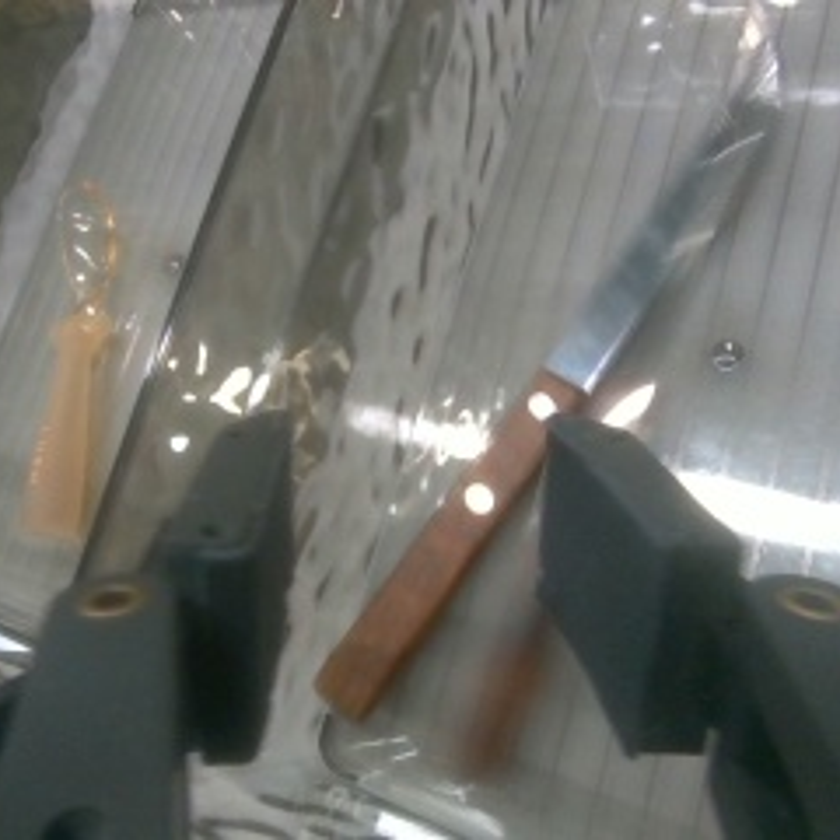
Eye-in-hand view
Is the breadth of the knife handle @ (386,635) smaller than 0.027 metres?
yep
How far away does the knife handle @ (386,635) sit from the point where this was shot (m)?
Looking through the camera, the knife handle @ (386,635) is about 0.19 metres away.
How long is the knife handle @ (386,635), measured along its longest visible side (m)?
From one end to the other, the knife handle @ (386,635) is roughly 0.10 metres.
